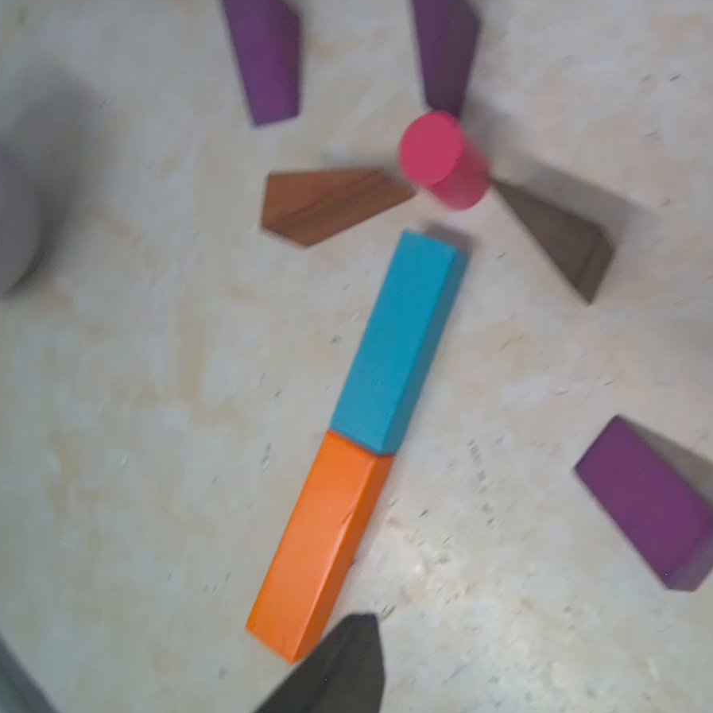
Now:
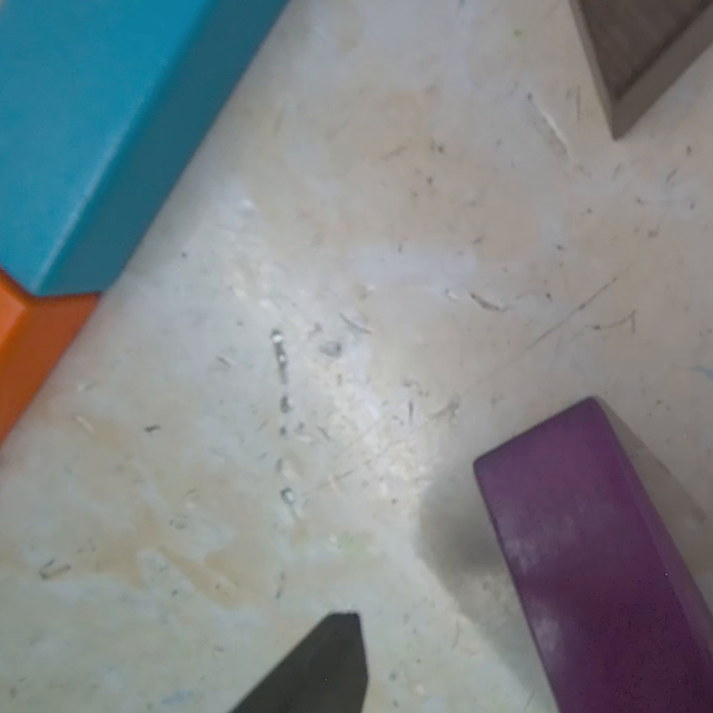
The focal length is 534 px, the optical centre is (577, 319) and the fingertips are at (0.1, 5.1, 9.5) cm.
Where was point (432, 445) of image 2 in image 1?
[552, 470]
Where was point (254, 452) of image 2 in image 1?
[472, 506]
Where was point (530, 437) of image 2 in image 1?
[591, 438]
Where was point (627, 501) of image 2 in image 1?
[649, 459]
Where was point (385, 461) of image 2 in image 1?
[533, 487]
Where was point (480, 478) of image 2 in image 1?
[574, 464]
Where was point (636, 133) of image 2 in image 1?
[596, 301]
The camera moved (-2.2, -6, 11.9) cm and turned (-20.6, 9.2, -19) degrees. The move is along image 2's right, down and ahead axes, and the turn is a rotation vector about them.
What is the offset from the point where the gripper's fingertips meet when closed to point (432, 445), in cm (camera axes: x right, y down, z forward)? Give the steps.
Match in image 1: (552, 470)
Lens distortion: small
Corrected for the turn = (552, 470) rotated by (20.6, -9.2, 19) degrees = (451, 248)
Parallax in y = 248 - 445 = -197 px
Pixels from centre = 248 - 319 = -71 px
Depth = (focal length * move down - pixels from centre * move ahead) / parallax = (534 * (-6) - (-71) * 11.9) / (-197) = (-3204 - (-844.9)) / (-197) = -2359.1 / (-197) = 12.0 cm
Right of the camera: about -3.3 cm
Down from the camera: about 2.6 cm
Offset = (right, down, depth) - fingertips = (-3.3, 2.6, 12.0) - (0.1, 5.1, 9.5) = (-3.4, -2.5, 2.5) cm
Between the fingers? no
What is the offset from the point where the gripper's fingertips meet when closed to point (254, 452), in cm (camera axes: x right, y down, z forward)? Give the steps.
Match in image 1: (472, 506)
Lens distortion: small
Corrected for the turn = (472, 506) rotated by (20.6, -9.2, 19) degrees = (362, 256)
Parallax in y = 256 - 452 = -196 px
Pixels from centre = 256 - 319 = -63 px
Depth = (focal length * move down - pixels from centre * move ahead) / parallax = (534 * (-6) - (-63) * 11.9) / (-196) = (-3204 - (-749.7)) / (-196) = -2454.3 / (-196) = 12.5 cm
Right of the camera: about -7.5 cm
Down from the camera: about 2.9 cm
Offset = (right, down, depth) - fingertips = (-7.5, 2.9, 12.5) - (0.1, 5.1, 9.5) = (-7.6, -2.2, 3.0) cm
Between the fingers? no
